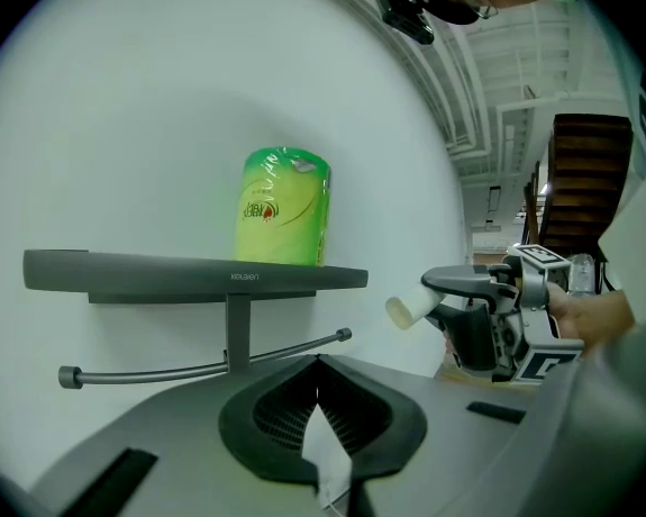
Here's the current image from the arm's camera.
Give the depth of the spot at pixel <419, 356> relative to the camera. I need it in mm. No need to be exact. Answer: 675 millimeters.
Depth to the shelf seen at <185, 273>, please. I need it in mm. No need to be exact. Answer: 77 millimeters.
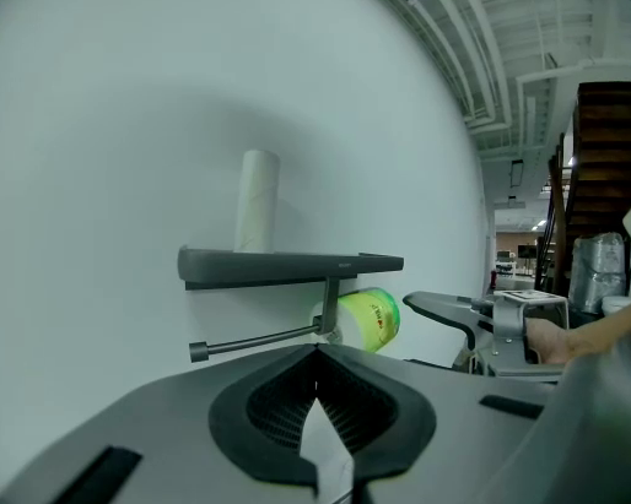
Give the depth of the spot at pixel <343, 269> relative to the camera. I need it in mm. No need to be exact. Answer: 187 millimeters.
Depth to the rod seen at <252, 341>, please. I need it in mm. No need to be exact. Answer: 158 millimeters.
